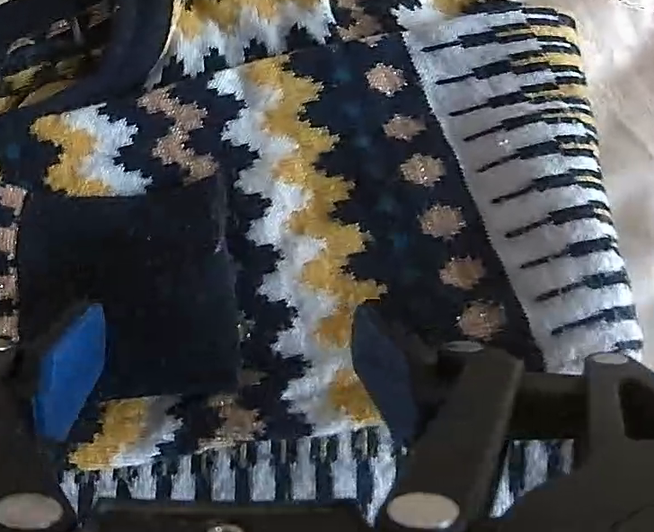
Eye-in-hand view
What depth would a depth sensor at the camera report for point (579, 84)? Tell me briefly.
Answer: Maybe 198 mm.
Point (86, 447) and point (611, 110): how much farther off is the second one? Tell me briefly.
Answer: About 38 mm further away.
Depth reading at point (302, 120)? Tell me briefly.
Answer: 200 mm, roughly.
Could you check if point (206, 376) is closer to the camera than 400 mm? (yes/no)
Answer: Yes
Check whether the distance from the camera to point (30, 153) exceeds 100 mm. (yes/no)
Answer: Yes
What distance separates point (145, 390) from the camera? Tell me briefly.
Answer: About 175 mm.
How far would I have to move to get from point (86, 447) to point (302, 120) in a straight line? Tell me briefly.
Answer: ~115 mm
